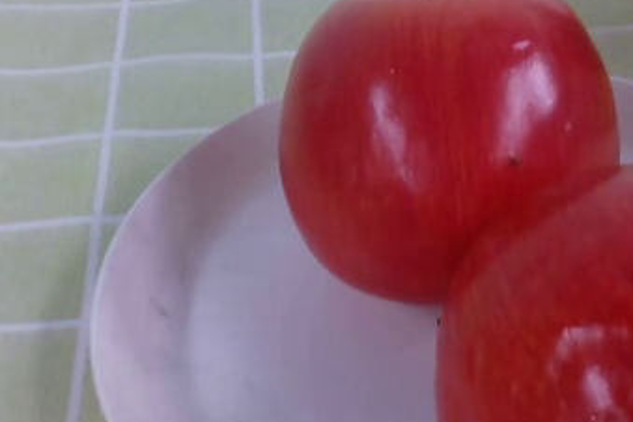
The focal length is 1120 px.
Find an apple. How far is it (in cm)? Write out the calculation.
Pixel: (445, 98)
Edge pixels: (296, 223), (571, 8)
Size in pixels = √((571 - 296)² + (223 - 8)²) = 349 px
True size ≈ 7.8 cm
Distance from the camera = focal length · true size / size in pixels = 1120 · 7.8 / 349 = 25.0 cm
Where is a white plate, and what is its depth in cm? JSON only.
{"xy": [264, 389], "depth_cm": 27.2}
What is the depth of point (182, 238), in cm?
30.4
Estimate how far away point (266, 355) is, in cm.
28.0
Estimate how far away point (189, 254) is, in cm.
30.3
